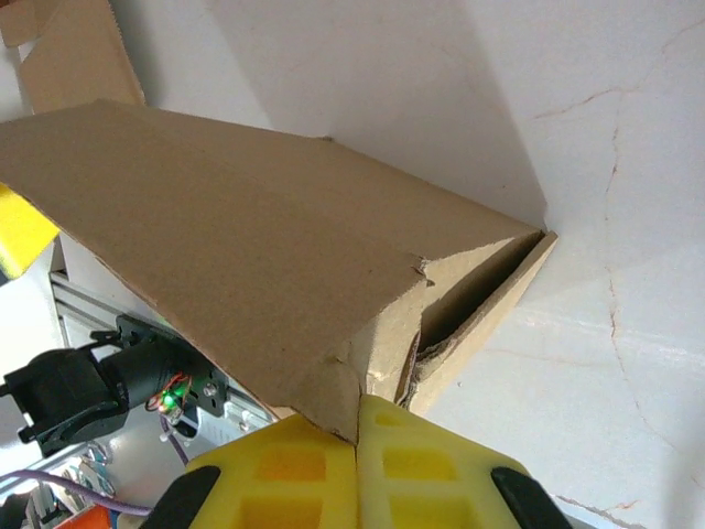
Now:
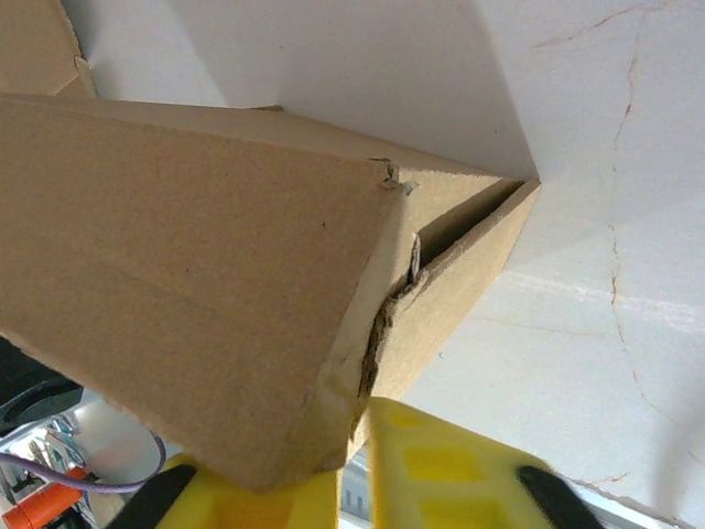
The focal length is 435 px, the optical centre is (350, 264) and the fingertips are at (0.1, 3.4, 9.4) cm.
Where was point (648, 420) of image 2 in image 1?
[652, 447]
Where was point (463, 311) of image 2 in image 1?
[478, 346]
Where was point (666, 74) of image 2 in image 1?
[642, 143]
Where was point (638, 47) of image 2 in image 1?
[618, 121]
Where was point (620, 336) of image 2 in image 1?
[621, 367]
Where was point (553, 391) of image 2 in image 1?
[563, 419]
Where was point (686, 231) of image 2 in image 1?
[672, 273]
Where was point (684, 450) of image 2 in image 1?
[688, 477]
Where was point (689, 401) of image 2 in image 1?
[688, 429]
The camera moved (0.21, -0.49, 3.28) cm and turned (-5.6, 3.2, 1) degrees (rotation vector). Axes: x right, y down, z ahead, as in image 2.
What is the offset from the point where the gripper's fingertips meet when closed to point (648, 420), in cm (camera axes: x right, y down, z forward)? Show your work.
Match in image 1: (652, 447)
Lens distortion: small
Corrected for the turn = (652, 447) rotated by (5.6, -3.2, -1) degrees = (611, 389)
Disparity in x = 611 − 648 = -37 px
Pixels from centre = 611 − 350 = 261 px
Depth = (focal length × move right − pixels from centre × move ahead) / disparity = (435 × 0.21 − 261 × 3.28) / (-37) = (91.35 − 856.08) / (-37) = -764.73 / (-37) = 20.7 cm
Right of the camera ≈ 14.4 cm
Down from the camera ≈ 7.5 cm
From the fingertips = (right, down, depth) − fingertips = (14.4, 7.5, 20.7) − (0.1, 3.4, 9.4) = (14.3, 4.1, 11.3) cm
Between the fingers? no
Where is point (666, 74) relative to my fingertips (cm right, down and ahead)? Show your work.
Match in image 1: (642, 143)
Lens distortion: small
Corrected for the turn = (642, 143) rotated by (5.6, -3.2, -1) degrees = (614, 96)
Disparity in x = 614 − 666 = -52 px
Pixels from centre = 614 − 350 = 264 px
Depth = (focal length × move right − pixels from centre × move ahead) / disparity = (435 × 0.21 − 264 × 3.28) / (-52) = (91.35 − 865.92) / (-52) = -774.57 / (-52) = 14.9 cm
Right of the camera ≈ 11.0 cm
Down from the camera ≈ -6.6 cm
From the fingertips = (right, down, depth) − fingertips = (11.0, -6.6, 14.9) − (0.1, 3.4, 9.4) = (10.9, -10.0, 5.5) cm
Between the fingers? no
